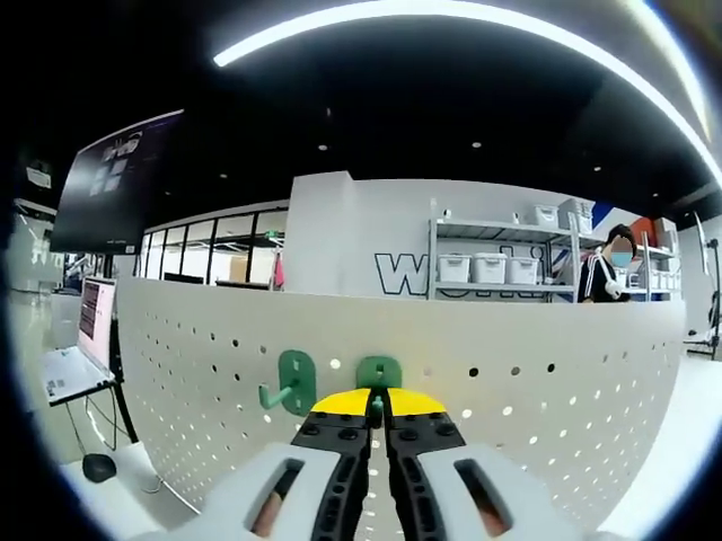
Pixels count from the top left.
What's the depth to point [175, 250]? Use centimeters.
Around 376.4 cm.
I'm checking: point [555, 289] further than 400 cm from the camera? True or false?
false
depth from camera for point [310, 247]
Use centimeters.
Around 267.2 cm.
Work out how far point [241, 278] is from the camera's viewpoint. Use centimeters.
Estimated at 351.5 cm.
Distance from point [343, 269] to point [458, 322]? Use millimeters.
Close to 2562 mm.
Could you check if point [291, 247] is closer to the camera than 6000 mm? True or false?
true
